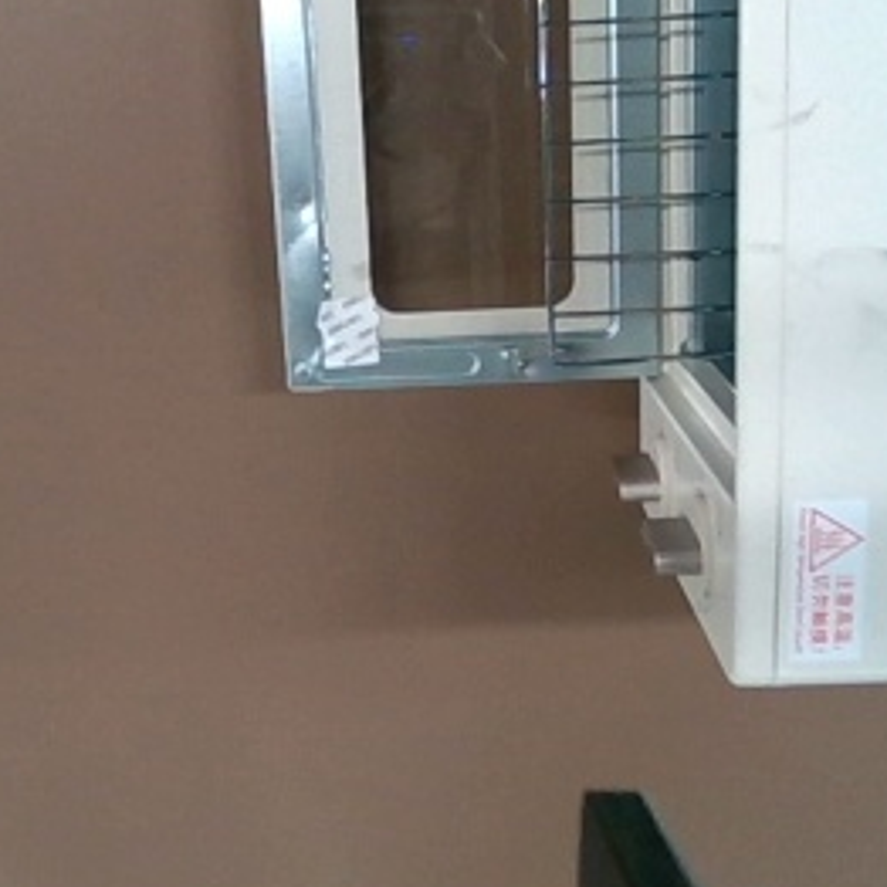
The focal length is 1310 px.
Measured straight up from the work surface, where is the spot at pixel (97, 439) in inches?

The spot at pixel (97, 439) is 0.0 inches above the work surface.

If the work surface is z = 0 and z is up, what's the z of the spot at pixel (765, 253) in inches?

Relative to the work surface, the height of the spot at pixel (765, 253) is 8.2 inches.

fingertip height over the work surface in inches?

The tool tip's height over the work surface is 18.1 inches.

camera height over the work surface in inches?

The camera is 23.5 inches above the work surface.

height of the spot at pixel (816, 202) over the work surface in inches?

The spot at pixel (816, 202) is 8.2 inches above the work surface.

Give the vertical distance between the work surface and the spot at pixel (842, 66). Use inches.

Relative to the work surface, the height of the spot at pixel (842, 66) is 8.2 inches.

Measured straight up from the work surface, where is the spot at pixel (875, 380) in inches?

Relative to the work surface, the height of the spot at pixel (875, 380) is 8.2 inches.

